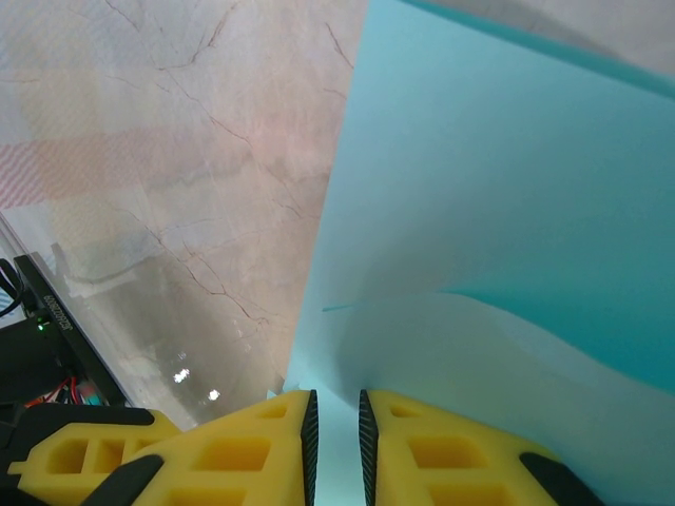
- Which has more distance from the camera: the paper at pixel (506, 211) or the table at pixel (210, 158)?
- the table
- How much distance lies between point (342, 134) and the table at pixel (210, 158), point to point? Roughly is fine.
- approx. 2 inches
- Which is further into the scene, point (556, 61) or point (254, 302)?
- point (254, 302)
